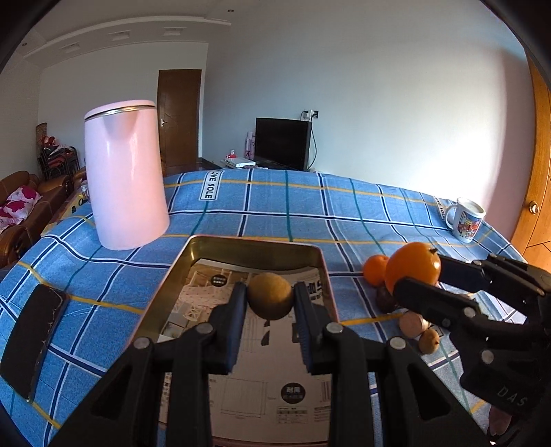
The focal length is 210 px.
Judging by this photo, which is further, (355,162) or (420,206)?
(355,162)

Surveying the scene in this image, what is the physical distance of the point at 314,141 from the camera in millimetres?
1554

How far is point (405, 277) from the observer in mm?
98

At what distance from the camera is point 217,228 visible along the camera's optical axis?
1.107 ft

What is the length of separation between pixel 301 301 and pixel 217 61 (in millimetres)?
4144

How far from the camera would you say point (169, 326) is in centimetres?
16.9

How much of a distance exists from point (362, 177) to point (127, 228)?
4.879 feet

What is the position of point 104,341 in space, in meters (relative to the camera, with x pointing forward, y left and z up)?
(0.133, 0.155, -0.100)

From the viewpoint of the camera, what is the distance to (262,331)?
181 mm

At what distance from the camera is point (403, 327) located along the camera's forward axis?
176mm

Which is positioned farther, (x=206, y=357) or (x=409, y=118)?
(x=409, y=118)

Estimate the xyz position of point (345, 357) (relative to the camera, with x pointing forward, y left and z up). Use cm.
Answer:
(6.0, -2.6, -4.2)

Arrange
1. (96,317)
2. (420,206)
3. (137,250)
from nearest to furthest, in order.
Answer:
(96,317)
(137,250)
(420,206)

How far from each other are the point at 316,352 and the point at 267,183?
38.5 centimetres

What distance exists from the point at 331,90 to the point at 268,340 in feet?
5.806

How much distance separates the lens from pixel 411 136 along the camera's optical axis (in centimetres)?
97.8

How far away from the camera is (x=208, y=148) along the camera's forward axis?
3723 millimetres

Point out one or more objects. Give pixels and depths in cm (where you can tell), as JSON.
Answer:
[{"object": "tall pink kettle", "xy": [126, 174], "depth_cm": 22.7}, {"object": "printed mug", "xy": [465, 220]}, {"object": "brown round fruit", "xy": [270, 300], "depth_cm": 10.4}, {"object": "open metal tin", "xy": [255, 246], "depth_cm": 23.6}, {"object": "black phone", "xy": [33, 339]}, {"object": "small brown fruit", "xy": [429, 340], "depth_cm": 14.5}]
